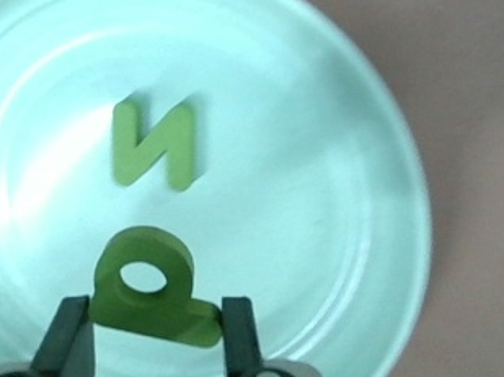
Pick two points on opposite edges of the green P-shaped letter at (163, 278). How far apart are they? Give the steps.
Actual span ~ 2.3 cm
Opposite edges: (151, 335), (172, 236)
Apparent span = sqrt((172 - 151)**2 + (335 - 236)**2) = 101 px
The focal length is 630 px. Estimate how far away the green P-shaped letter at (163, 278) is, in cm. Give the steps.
Depth = focal length * actual span / apparent span = 630 * 2.3 / 101 = 14.3 cm
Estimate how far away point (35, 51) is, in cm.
22.9
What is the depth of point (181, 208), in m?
0.234
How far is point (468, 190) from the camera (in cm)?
21.9
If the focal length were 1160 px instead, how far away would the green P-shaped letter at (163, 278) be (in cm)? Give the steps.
Depth = focal length * actual span / apparent span = 1160 * 2.3 / 101 = 26.4 cm
